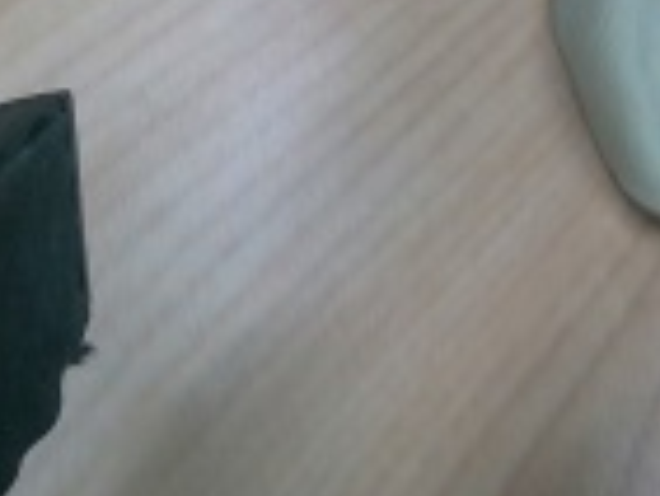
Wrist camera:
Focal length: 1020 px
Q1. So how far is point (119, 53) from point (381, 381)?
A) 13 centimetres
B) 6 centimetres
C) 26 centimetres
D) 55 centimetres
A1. B

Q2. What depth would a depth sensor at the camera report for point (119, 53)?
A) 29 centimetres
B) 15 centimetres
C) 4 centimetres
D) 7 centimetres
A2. B

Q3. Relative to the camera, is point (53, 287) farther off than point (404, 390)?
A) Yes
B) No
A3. B

